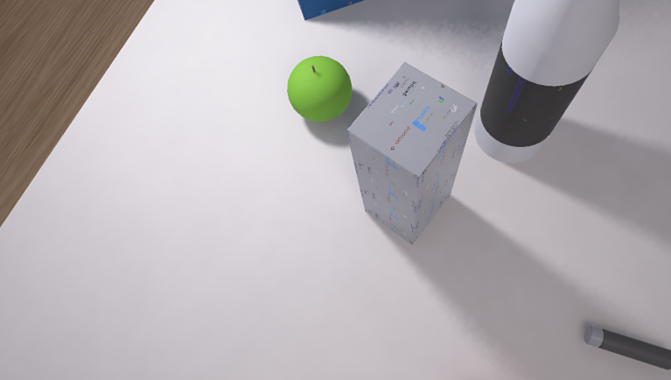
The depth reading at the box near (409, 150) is three hundred eleven millimetres.
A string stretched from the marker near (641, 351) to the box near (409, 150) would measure two hundred ninety-three millimetres.
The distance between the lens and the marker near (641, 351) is three hundred ninety-nine millimetres.
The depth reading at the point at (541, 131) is four hundred thirty millimetres.
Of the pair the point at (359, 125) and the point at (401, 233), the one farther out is the point at (401, 233).
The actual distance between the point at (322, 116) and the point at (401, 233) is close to one hundred fifty-six millimetres.
